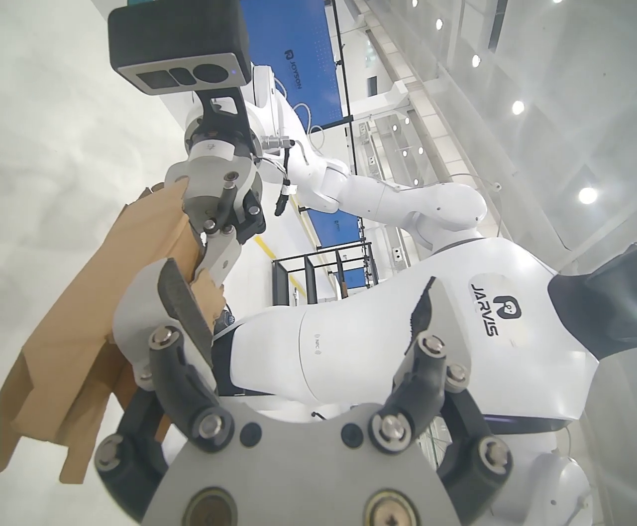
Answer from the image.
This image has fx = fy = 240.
Comparing pixel 533,41 with pixel 433,53, the nearer to the camera is pixel 533,41.
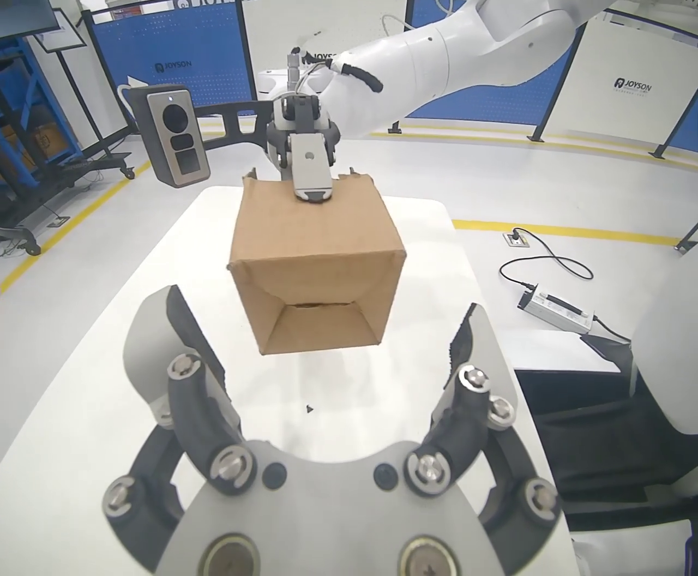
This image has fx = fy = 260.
Comparing pixel 527,112 with pixel 228,364, the nearer to the camera is pixel 228,364.
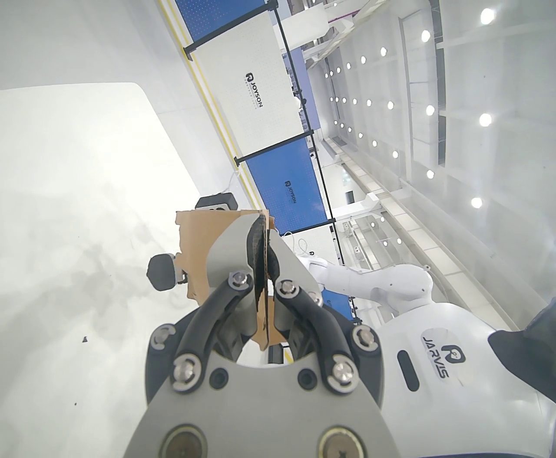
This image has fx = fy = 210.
Comparing pixel 325,152 with pixel 299,64, the nearer to the camera is pixel 299,64.
